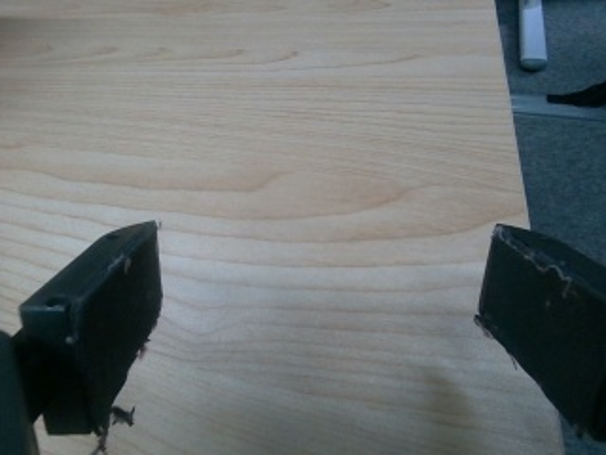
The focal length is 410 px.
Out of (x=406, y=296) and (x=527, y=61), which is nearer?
(x=406, y=296)

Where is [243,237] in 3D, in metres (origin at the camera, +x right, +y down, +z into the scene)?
(-0.023, 0.004, 0.154)

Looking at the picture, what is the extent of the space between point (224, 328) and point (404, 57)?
175mm

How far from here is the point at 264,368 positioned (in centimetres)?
12.2

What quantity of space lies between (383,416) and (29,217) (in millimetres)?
158

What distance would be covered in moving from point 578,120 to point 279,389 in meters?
1.154

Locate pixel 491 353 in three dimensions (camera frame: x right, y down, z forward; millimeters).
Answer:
(54, 36, 122)

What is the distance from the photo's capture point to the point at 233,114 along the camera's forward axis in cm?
20.3

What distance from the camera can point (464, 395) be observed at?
11.5cm

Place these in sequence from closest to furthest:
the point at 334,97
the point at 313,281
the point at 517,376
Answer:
the point at 517,376, the point at 313,281, the point at 334,97

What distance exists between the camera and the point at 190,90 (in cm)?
22.0

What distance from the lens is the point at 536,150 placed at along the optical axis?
0.965m

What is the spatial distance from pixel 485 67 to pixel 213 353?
0.192 meters

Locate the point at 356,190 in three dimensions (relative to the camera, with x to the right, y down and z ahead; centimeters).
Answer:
(2.1, -1.5, 16.5)

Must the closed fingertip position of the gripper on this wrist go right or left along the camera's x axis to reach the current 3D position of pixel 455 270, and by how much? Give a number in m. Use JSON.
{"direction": "right", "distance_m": 0.048}

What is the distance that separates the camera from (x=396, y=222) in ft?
0.504

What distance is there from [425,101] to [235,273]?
12.5 centimetres

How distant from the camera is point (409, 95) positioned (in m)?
0.203

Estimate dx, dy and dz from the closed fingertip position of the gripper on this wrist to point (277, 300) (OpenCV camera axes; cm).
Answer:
(-1.1, 1.8, 2.4)

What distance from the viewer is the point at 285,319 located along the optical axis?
131 mm

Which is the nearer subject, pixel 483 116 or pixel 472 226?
pixel 472 226

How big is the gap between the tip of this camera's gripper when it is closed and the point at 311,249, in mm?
36

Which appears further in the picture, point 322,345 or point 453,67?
point 453,67

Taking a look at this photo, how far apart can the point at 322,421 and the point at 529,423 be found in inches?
2.10

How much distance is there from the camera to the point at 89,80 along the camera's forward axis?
234 millimetres

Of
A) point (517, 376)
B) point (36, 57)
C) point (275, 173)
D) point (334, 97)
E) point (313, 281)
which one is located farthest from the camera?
point (36, 57)

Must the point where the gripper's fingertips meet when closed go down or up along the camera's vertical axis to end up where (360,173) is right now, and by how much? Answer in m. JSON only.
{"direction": "up", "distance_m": 0.029}
